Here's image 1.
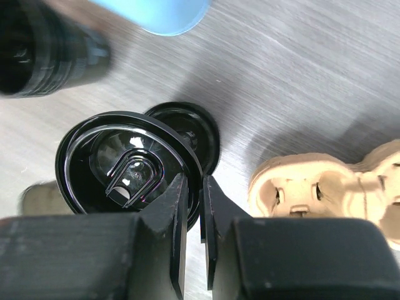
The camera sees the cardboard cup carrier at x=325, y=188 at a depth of 26.5 centimetres.
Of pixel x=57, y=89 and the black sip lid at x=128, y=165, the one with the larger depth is pixel x=57, y=89.
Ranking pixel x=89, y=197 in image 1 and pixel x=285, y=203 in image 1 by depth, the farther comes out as pixel x=285, y=203 in image 1.
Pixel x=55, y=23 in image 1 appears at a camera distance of 19.9 centimetres.
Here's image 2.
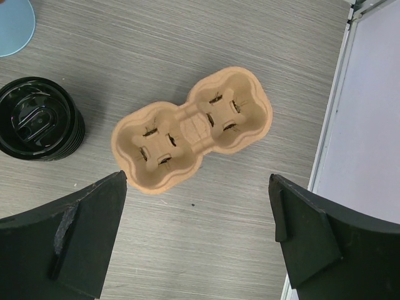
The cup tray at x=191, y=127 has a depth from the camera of 31.4 centimetres.
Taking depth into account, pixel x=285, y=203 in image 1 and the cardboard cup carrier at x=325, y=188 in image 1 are 4.8 centimetres apart.
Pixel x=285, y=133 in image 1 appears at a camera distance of 29.0 centimetres.
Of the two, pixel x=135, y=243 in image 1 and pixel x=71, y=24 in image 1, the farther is pixel x=71, y=24 in image 1.
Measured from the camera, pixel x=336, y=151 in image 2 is 42.2 centimetres away.
